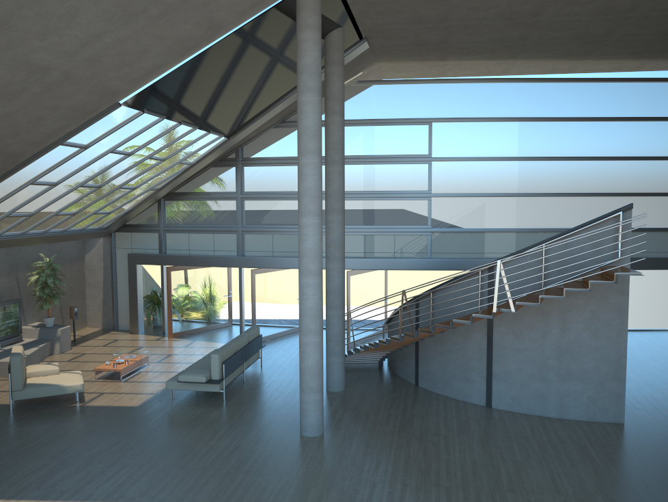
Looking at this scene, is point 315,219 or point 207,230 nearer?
point 315,219

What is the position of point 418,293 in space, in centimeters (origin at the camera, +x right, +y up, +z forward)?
(347, -173, 2484)

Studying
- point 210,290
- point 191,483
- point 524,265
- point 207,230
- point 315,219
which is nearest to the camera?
point 191,483

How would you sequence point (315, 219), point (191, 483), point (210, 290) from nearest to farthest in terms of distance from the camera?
point (191, 483) < point (315, 219) < point (210, 290)

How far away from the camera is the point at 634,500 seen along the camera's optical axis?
7.40 metres

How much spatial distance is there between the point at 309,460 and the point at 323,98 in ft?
31.7

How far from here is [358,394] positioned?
11.6 metres

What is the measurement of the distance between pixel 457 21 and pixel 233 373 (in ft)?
26.5

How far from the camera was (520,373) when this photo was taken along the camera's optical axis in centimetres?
1047

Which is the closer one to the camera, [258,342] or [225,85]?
[225,85]

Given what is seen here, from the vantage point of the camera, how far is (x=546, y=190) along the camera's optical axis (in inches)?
597

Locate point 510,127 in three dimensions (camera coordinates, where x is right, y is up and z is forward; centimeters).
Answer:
(439, 307, 1504)

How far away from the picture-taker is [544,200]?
15194 mm

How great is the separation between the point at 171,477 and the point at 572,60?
1295 cm

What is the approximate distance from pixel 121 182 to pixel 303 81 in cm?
631

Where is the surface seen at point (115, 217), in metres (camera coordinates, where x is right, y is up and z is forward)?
(-5.86, 0.90, 16.27)

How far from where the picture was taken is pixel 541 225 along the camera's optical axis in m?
15.2

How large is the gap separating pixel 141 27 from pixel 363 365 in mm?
8634

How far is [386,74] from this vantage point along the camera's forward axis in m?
16.3

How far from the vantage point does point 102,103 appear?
9374 millimetres

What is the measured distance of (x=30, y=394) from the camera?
35.4 ft

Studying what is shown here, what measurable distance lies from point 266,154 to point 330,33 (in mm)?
5099
